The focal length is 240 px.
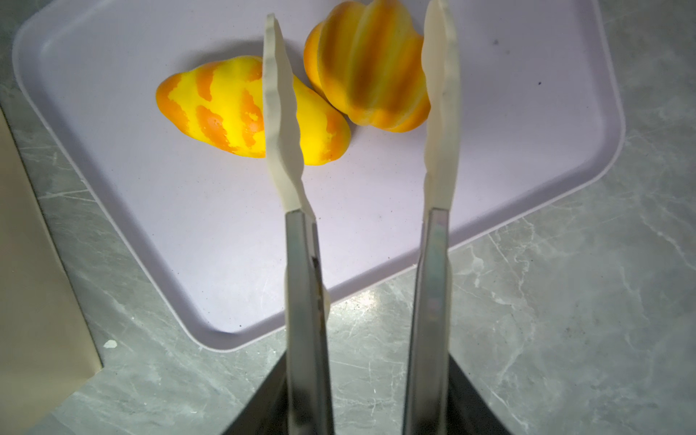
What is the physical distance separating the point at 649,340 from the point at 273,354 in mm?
352

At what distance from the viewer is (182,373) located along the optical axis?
0.238 metres

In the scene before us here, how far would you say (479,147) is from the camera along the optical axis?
18.9 centimetres

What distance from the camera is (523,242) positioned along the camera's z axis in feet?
0.682

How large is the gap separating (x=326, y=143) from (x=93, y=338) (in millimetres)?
288

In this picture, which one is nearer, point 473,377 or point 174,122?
point 174,122

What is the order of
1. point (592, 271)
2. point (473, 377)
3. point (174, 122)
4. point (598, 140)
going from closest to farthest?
1. point (174, 122)
2. point (598, 140)
3. point (592, 271)
4. point (473, 377)

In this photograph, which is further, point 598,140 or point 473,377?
point 473,377

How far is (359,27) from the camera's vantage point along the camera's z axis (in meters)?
0.134

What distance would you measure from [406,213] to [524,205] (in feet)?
0.305

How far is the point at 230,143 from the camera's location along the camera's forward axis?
0.525 feet

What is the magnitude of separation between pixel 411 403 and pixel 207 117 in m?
0.173

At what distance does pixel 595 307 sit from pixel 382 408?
21.7 cm

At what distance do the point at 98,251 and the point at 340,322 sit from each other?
0.220 m

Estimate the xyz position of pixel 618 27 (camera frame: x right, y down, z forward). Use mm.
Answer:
(182, -123, 174)

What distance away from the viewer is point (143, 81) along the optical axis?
0.181 m

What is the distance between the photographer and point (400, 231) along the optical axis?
0.203 metres

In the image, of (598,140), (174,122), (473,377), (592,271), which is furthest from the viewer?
(473,377)

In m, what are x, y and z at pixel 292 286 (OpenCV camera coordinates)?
(-0.022, 0.022, 0.076)

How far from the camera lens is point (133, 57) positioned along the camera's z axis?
0.584 feet

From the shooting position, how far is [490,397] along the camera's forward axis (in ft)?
0.786

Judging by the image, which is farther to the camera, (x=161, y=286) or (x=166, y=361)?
(x=166, y=361)

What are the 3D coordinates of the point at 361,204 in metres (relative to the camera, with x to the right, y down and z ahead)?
(-0.002, -0.004, 0.198)
